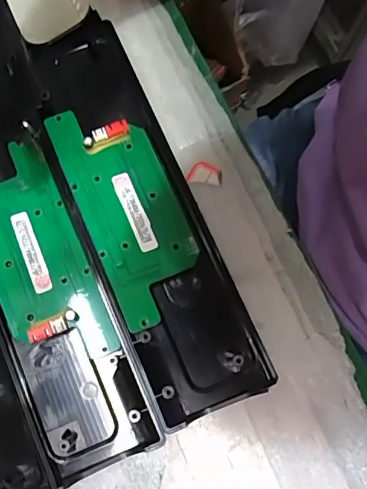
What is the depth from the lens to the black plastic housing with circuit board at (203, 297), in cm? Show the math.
Edges: (73, 28), (225, 405)
Actual size parallel to the image plane ≈ 23.7 cm
Apparent size = √((225 − 73)² + (405 − 28)²) = 406 px
Focal length ≈ 470 px
Depth = focal length × actual size / apparent size = 470 × 23.7 / 406 = 27.4 cm
